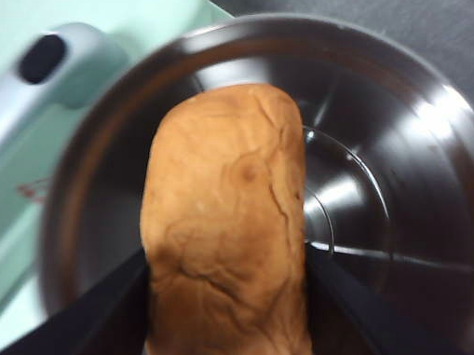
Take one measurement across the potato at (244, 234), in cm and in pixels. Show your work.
Actual size ≈ 4.1 cm
Edge pixels: (141, 238), (303, 232)
Apparent size = √((303 − 141)² + (238 − 232)²) = 162 px
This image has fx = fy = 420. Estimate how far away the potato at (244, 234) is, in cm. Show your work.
Distance = focal length × actual size / apparent size = 420 × 4.1 / 162 = 10.6 cm
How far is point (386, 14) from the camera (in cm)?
29.9
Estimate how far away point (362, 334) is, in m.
0.07
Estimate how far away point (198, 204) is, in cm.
10.2
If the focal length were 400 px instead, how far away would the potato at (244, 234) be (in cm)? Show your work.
Distance = focal length × actual size / apparent size = 400 × 4.1 / 162 = 10.1 cm
